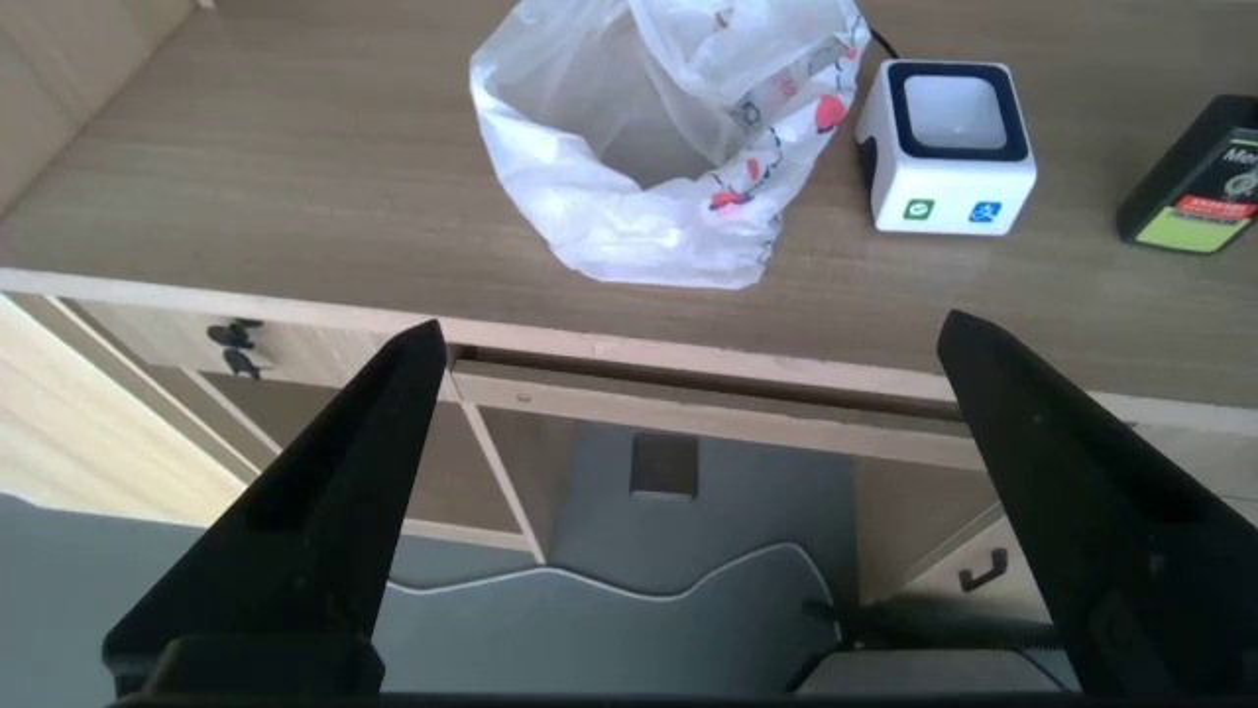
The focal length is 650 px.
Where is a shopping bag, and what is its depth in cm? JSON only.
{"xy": [659, 138], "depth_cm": 50.6}
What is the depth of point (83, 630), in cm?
101.1
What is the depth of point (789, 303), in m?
0.429
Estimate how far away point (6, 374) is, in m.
0.600
